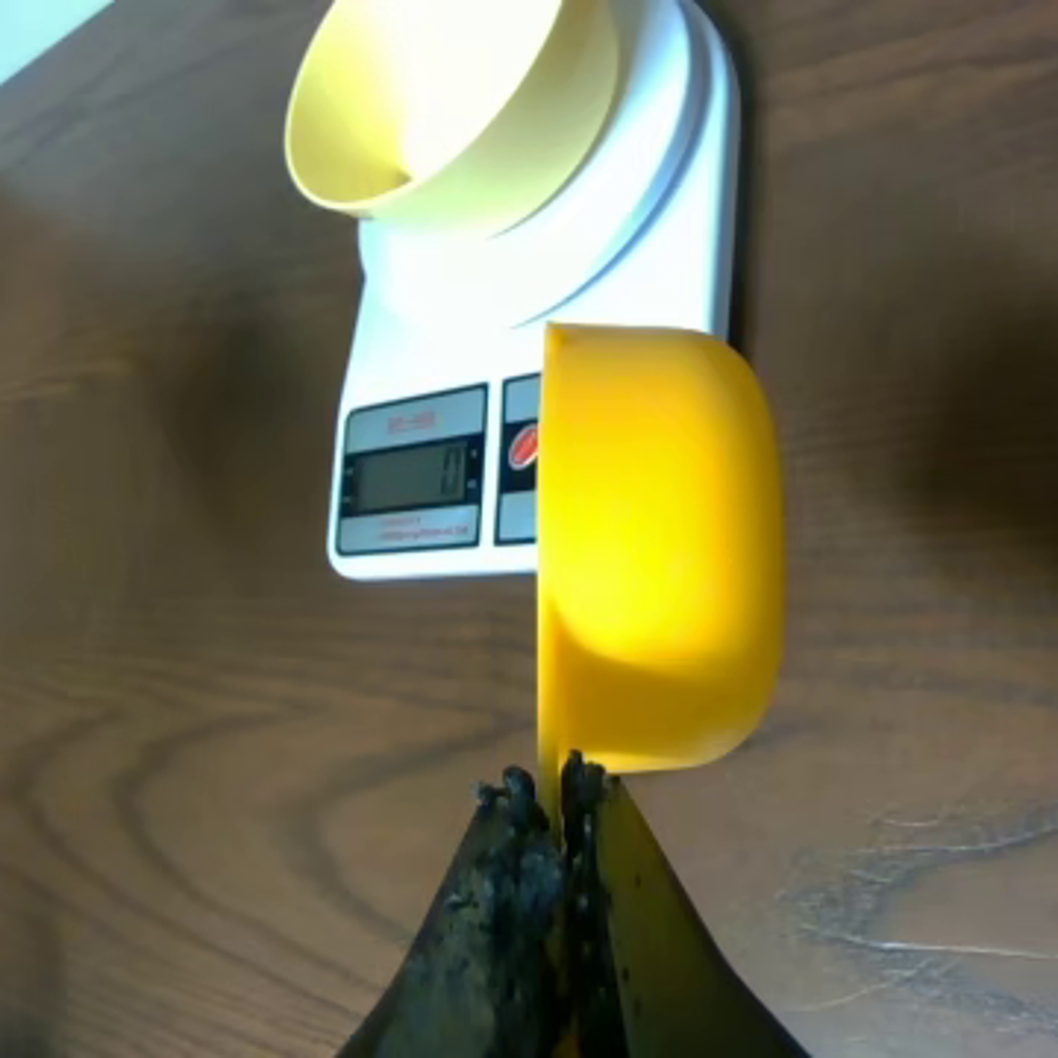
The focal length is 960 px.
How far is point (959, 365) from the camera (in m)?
0.249
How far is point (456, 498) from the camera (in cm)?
31.6
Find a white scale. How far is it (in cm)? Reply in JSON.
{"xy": [618, 254], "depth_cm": 29.7}
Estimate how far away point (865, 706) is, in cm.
23.6
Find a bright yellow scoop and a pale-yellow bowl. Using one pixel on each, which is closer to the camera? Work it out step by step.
Bright yellow scoop: at (659, 468), depth ≈ 11.0 cm
Pale-yellow bowl: at (451, 98), depth ≈ 33.8 cm
Compare the depths: 11.0 < 33.8
Answer: bright yellow scoop
